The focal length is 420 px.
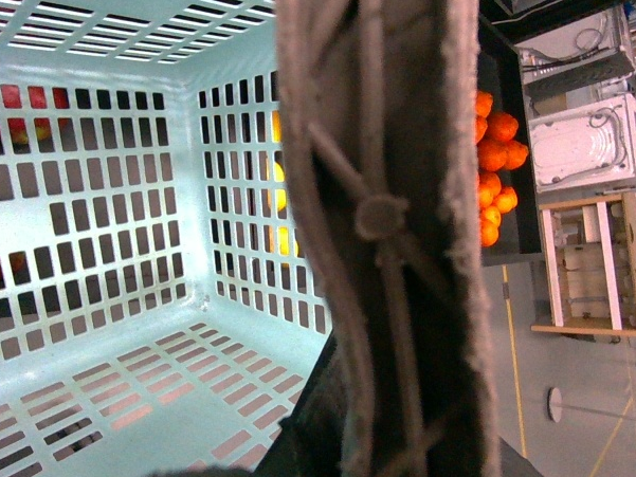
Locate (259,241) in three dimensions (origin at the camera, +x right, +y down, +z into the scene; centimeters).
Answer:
(-4.3, 0.2, 31.3)

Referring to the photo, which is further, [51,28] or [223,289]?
[223,289]

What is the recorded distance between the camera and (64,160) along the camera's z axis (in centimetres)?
27.3

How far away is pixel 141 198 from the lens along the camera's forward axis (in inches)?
12.83

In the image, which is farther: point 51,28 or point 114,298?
point 114,298

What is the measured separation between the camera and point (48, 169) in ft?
0.936

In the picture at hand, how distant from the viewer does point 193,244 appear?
0.351 meters

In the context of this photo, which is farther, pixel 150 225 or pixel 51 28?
pixel 150 225

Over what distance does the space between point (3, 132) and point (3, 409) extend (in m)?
0.167

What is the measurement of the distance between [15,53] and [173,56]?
0.090m

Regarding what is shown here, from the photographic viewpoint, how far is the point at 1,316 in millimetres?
270

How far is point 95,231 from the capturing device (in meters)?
0.292

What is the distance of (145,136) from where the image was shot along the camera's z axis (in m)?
0.327

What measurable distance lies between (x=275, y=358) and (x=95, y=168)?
0.621ft

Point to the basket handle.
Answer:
[385,221]

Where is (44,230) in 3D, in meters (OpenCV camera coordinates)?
(-0.175, -0.005, 0.270)

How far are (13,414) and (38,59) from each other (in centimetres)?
21.4

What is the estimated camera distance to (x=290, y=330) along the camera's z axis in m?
0.319
